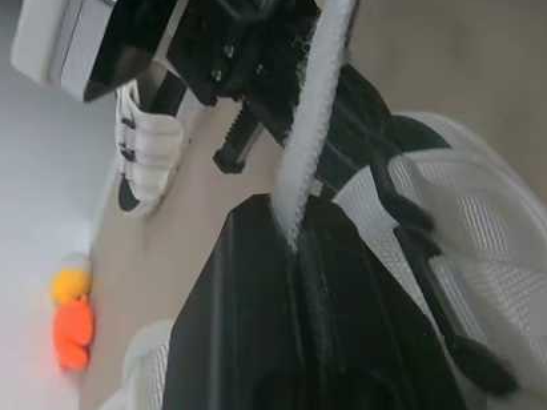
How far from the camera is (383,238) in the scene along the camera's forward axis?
123 mm

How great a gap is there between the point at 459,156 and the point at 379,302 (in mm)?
73

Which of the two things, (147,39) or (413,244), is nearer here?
(413,244)

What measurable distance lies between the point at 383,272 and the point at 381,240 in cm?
5.3

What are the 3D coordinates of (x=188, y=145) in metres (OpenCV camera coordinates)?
(-0.084, -0.058, 0.512)

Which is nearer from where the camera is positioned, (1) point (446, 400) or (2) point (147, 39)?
(1) point (446, 400)

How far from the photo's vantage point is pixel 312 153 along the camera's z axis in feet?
0.273

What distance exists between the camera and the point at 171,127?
489 millimetres

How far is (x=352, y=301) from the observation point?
0.066 meters

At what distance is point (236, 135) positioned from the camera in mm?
241

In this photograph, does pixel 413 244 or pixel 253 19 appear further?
pixel 253 19

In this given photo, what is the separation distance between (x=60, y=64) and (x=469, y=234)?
0.410ft

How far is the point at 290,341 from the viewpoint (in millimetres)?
61

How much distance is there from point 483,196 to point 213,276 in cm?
7.9

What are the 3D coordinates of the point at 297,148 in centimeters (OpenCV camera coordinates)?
(0.4, -0.9, 8.5)

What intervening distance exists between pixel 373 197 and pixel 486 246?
0.089 feet

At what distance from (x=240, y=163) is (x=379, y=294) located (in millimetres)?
189

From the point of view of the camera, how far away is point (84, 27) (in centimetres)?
14.4

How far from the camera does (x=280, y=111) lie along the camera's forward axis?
0.668 ft

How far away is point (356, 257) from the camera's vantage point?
0.237 feet

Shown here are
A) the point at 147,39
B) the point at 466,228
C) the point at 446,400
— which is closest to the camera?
the point at 446,400

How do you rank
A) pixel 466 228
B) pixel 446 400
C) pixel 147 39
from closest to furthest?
pixel 446 400 → pixel 466 228 → pixel 147 39

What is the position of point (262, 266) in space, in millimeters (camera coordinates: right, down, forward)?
(-1, 8, 69)
